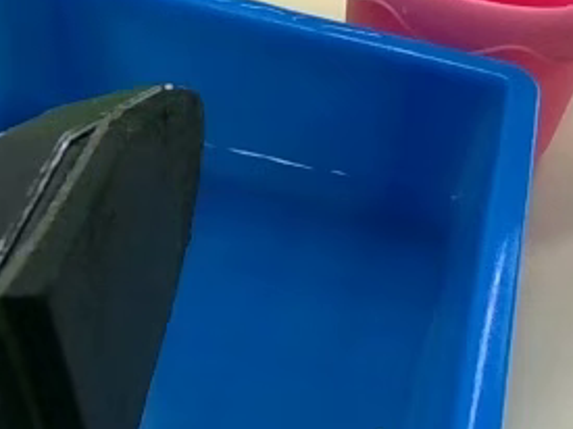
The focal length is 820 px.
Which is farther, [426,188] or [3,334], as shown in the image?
[426,188]

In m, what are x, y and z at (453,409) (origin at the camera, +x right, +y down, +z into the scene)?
(0.035, 0.040, 0.170)

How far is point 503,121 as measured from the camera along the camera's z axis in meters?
0.225

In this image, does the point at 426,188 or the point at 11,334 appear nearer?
the point at 11,334

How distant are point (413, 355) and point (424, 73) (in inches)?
3.32

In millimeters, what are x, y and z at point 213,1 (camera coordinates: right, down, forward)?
(-22, -64, 251)

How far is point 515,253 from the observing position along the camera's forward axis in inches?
7.76

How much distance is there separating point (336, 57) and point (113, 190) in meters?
0.184

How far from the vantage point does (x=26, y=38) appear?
0.276 metres

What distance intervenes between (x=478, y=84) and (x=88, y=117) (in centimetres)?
18.1

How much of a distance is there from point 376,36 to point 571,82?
8.5cm

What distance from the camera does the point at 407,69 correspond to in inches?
9.64

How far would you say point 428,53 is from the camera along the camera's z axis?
24.3 centimetres

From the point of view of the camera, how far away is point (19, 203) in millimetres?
69

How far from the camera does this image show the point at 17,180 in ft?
0.233

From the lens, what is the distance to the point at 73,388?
0.221 ft

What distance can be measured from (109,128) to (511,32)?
0.652 feet

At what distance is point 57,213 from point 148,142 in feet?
0.057

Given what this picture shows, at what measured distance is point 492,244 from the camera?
0.651 feet

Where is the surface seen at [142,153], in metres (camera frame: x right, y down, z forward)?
(-0.013, -0.006, 0.080)
